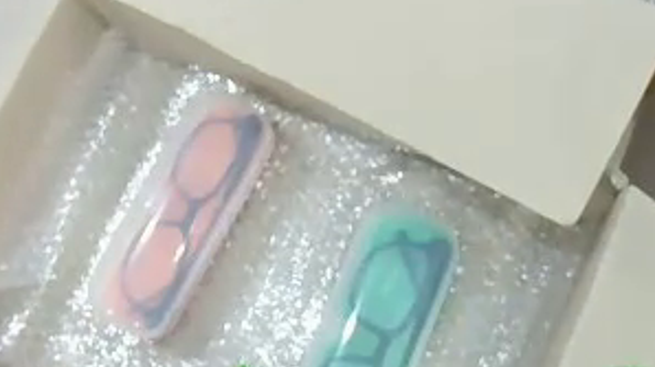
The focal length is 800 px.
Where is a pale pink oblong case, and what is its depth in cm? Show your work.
Location: (187, 218)
Edges: (121, 321), (246, 101)
Size in the image = √((246 - 121)² + (321 - 101)²) = 253 px
Real size ≈ 16.8 cm
Distance from the camera = focal length · real size / size in the image = 800 · 16.8 / 253 = 53.1 cm
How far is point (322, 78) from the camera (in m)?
0.461
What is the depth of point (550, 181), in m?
0.433
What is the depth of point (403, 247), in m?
0.469
